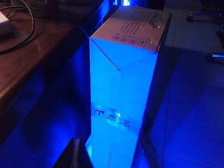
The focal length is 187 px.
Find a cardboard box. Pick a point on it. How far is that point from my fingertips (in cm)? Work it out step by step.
Where the fingertips would meet: pixel (76, 141), depth ≈ 9.6 cm
Cardboard box: pixel (129, 77), depth ≈ 32.6 cm
Forward = object depth - fingertip depth = 32.6 - 9.6 = 23.0 cm
Right of the fingertips ≈ 7.0 cm
Down from the fingertips ≈ -2.1 cm
Total distance = sqrt(forward^2 + right^2 + down^2) = sqrt(23.0^2 + 7.0^2 + (-2.1)^2) = 24.1 cm
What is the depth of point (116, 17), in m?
0.377
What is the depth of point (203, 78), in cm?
145.4
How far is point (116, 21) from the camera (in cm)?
35.8
